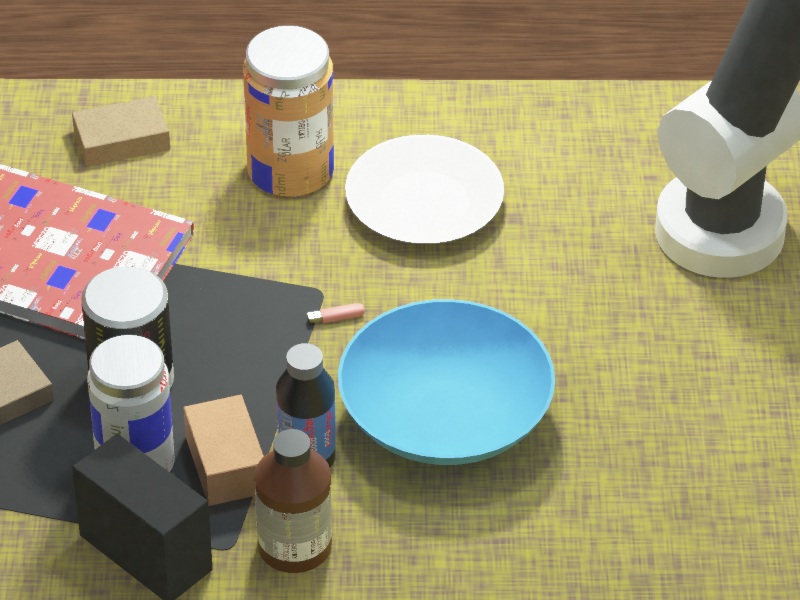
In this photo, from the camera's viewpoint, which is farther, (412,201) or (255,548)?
(412,201)

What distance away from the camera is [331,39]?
400.8 cm

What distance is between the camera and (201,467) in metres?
2.420

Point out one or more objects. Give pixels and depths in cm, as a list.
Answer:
- jar (132, 396): 235.4 cm
- box (121, 131): 272.1 cm

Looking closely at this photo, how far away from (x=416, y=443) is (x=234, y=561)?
0.199 m

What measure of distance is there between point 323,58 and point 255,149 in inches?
4.62

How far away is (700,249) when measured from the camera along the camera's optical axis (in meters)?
2.603

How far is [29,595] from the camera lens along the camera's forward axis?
2359 mm

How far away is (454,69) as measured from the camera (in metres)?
3.965

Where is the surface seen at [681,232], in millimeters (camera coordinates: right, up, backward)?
(257, 62, -2615)

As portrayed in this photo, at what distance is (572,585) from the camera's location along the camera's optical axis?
237.0cm

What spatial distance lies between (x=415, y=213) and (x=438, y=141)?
0.087 metres

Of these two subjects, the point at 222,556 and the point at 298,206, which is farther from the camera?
the point at 298,206

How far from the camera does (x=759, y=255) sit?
8.563 feet

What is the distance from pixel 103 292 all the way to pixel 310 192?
0.310m

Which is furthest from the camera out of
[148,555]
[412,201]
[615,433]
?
[412,201]

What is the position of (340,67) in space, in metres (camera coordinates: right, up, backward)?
(-0.082, 0.321, -3.967)

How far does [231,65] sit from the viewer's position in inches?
156.23
